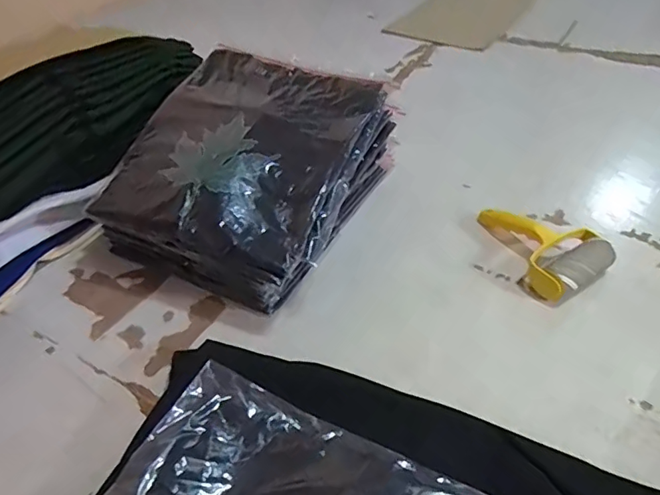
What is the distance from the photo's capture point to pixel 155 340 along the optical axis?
0.611 m

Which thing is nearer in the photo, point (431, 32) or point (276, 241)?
point (276, 241)

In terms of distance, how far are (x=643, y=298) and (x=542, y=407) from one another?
208mm

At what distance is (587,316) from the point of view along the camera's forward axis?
59.6 cm

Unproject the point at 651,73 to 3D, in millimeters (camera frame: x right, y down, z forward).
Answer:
(700, -379, 1100)

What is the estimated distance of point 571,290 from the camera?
631 millimetres

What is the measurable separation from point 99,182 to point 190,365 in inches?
13.53

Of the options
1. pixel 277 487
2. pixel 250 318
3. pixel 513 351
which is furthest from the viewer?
pixel 250 318

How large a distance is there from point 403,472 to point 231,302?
301mm

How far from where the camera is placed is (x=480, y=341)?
1.865 feet

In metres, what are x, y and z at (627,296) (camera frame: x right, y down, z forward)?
(0.361, 0.059, 0.613)

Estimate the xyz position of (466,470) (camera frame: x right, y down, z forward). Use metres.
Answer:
(0.127, 0.209, 0.471)

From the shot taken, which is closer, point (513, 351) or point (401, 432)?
point (401, 432)

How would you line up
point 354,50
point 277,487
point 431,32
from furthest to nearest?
point 431,32 > point 354,50 > point 277,487

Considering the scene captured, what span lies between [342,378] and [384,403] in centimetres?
5.2

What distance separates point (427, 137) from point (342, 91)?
379 millimetres

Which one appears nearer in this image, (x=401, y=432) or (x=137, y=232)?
(x=401, y=432)

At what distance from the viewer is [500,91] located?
1.123 metres

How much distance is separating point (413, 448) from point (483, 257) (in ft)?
0.987

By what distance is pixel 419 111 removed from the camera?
1107mm

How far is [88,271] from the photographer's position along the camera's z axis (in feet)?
2.318

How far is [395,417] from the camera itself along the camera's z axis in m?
0.520

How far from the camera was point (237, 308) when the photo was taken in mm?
638
